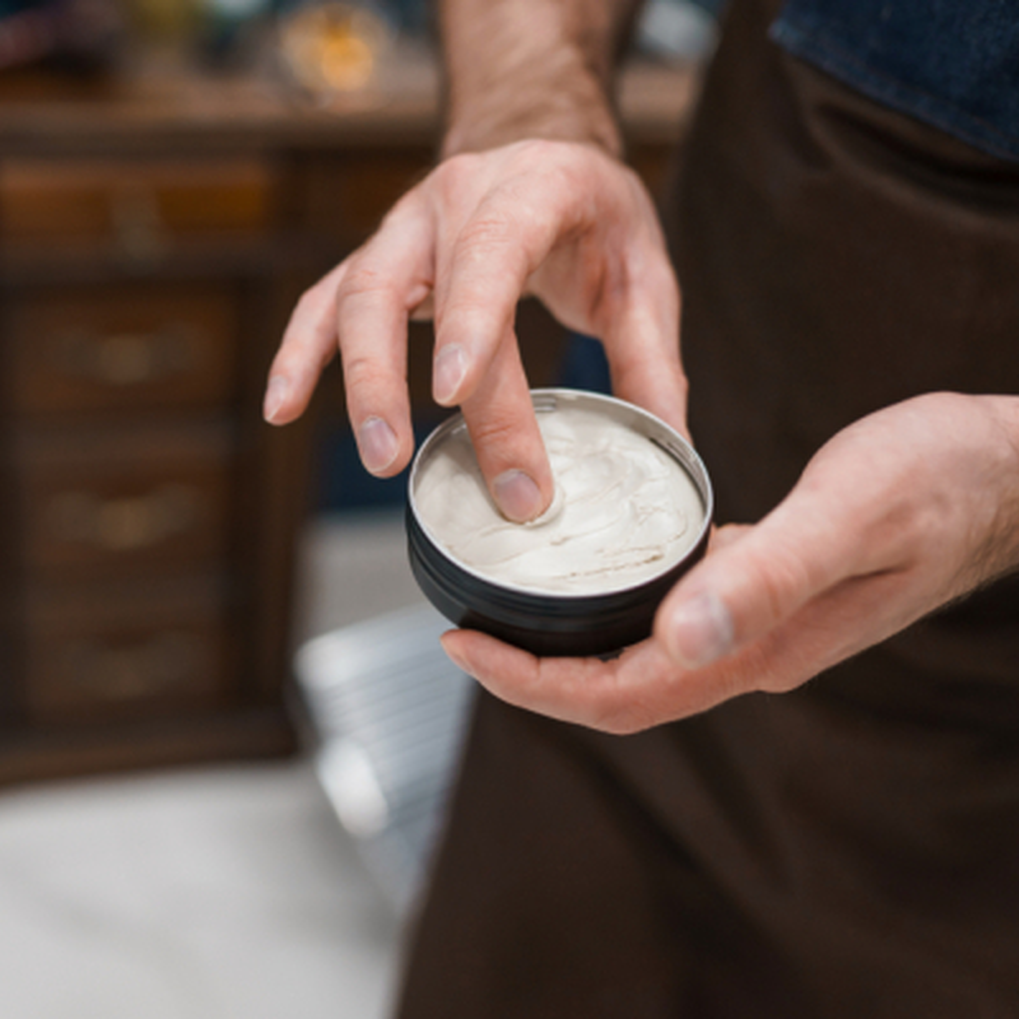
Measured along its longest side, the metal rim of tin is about 9 cm.
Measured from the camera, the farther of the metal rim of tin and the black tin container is the metal rim of tin.
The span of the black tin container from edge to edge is 8 cm.
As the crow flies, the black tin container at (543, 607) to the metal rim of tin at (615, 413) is 10 cm.
